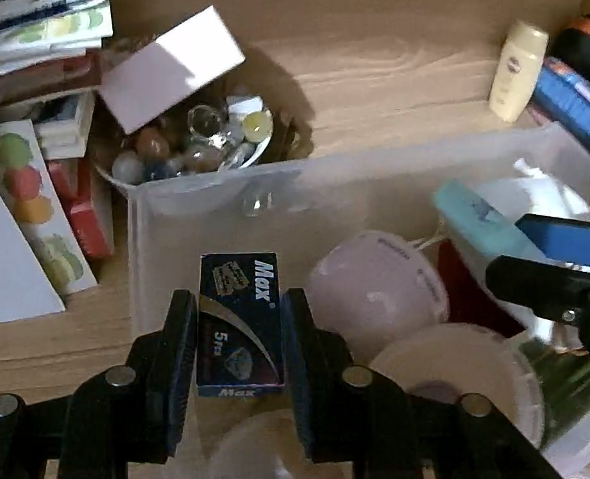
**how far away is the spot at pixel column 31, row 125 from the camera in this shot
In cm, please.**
Approx. 12.9 cm

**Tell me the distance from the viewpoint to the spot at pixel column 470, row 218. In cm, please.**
Approx. 15.0 cm

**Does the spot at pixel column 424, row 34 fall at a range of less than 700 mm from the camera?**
Yes

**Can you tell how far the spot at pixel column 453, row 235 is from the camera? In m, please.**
Approx. 0.160 m

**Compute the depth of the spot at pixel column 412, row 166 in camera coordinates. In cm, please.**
Approx. 18.8 cm

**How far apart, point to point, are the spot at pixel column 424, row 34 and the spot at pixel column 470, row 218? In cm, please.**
Approx. 22.0 cm

